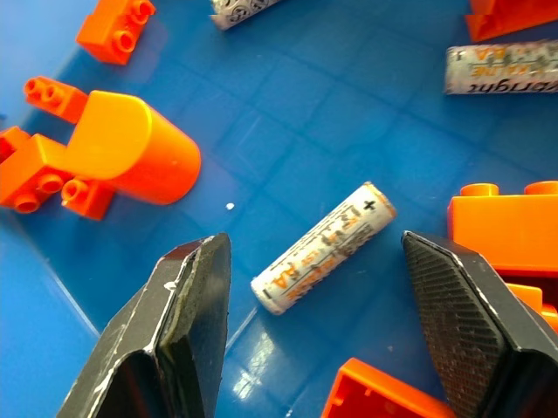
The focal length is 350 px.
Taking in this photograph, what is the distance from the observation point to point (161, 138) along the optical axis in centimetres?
11.2

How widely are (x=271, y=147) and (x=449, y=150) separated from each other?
5.9cm

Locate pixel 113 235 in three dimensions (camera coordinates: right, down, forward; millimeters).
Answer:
(-67, 11, 138)

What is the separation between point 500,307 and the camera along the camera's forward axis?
6.3 centimetres

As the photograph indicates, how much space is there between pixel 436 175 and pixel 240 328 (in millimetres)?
77

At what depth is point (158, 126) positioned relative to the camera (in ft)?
0.364

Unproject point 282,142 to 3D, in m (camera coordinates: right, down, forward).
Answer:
(0.001, -0.024, 0.124)

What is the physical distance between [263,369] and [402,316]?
0.147 feet

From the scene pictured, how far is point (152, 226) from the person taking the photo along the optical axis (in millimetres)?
133

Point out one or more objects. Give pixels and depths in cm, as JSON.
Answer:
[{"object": "battery", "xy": [322, 248], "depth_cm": 10.1}]

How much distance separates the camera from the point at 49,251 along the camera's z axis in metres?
0.146

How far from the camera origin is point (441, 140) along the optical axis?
106 millimetres

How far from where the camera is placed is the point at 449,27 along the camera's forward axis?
11.4cm

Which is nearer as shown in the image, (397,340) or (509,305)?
(509,305)

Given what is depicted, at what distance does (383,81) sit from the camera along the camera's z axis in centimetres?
11.7

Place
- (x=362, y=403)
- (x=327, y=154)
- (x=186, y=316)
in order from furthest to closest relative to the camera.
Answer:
(x=327, y=154)
(x=362, y=403)
(x=186, y=316)

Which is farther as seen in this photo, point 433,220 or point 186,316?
point 433,220

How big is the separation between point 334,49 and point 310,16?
2.0 cm
